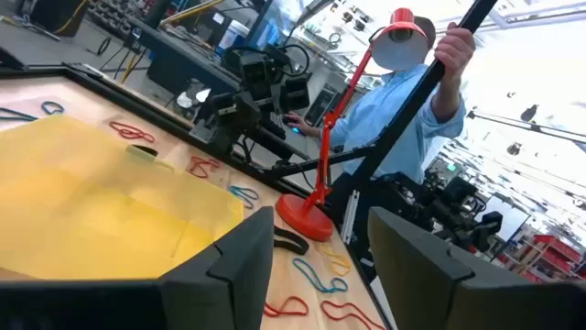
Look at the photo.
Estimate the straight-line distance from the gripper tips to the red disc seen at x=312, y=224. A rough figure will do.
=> 40 cm
